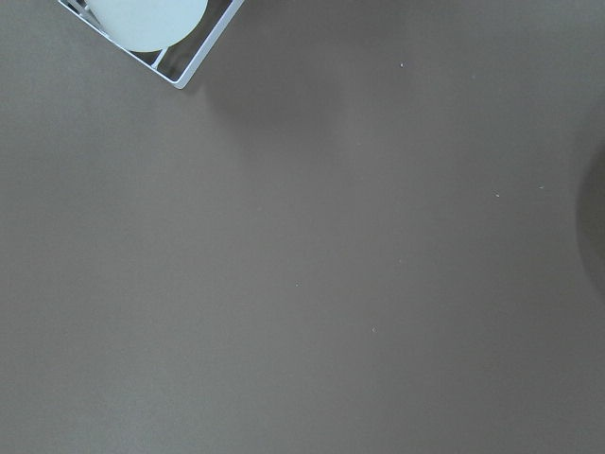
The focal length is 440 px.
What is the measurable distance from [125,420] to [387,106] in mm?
348

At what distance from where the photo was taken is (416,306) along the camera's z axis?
365mm

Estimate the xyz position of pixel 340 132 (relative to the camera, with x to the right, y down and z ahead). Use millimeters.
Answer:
(32, -81, 370)

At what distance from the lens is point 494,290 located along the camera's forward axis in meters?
0.361

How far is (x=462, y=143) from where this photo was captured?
1.193 ft

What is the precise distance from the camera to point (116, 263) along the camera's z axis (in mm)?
380

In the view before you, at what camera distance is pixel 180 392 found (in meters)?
0.375

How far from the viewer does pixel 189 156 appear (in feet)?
1.237

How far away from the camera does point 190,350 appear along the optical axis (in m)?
0.375

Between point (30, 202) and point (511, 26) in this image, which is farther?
point (30, 202)

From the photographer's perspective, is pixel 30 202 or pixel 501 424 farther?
pixel 30 202

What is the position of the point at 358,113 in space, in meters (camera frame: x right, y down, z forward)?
(0.047, -0.097, 0.369)

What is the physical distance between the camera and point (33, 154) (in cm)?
38.5

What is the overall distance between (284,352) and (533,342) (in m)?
0.205

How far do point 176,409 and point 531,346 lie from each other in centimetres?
30.1

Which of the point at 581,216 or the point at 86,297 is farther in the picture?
the point at 86,297

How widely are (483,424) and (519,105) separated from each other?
264mm

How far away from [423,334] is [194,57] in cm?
30.0

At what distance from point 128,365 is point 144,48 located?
257 millimetres

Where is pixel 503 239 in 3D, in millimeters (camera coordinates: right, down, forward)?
(164, 8, 361)

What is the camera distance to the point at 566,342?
1.172 ft
